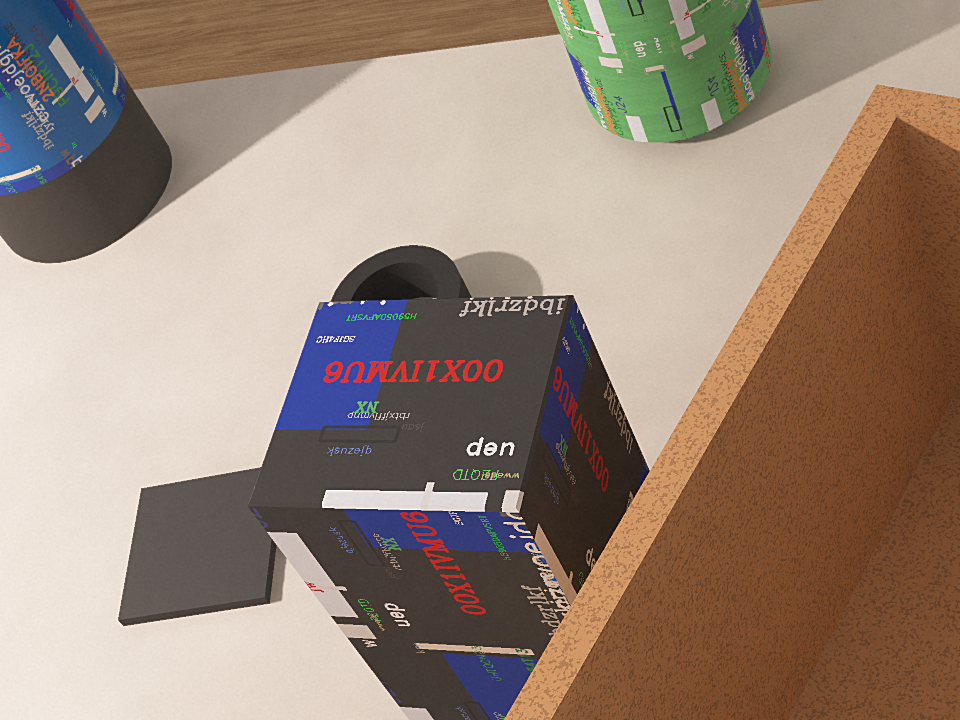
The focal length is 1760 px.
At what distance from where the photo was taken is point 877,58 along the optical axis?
617mm

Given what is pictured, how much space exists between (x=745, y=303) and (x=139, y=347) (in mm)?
225

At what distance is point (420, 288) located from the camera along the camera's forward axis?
0.612m

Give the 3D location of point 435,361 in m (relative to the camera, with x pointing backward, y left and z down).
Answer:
(-0.430, 0.011, 0.000)

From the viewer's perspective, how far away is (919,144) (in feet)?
1.427

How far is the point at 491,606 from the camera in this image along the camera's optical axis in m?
0.435

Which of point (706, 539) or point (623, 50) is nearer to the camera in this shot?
point (706, 539)

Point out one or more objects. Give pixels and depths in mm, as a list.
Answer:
- tile (197, 550): 572 mm

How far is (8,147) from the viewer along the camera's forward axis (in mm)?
643

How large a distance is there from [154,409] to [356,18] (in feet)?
4.836

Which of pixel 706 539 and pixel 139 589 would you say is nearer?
pixel 706 539

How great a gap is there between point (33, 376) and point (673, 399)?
0.815 ft

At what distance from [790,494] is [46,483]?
29.4 cm

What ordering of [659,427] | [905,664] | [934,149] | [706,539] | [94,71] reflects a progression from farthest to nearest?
1. [94,71]
2. [659,427]
3. [905,664]
4. [934,149]
5. [706,539]

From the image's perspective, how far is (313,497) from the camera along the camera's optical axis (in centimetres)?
41.6

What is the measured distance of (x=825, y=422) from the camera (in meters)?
0.442

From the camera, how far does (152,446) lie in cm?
61.3

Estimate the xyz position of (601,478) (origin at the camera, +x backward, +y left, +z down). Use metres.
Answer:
(-0.448, -0.031, 0.030)
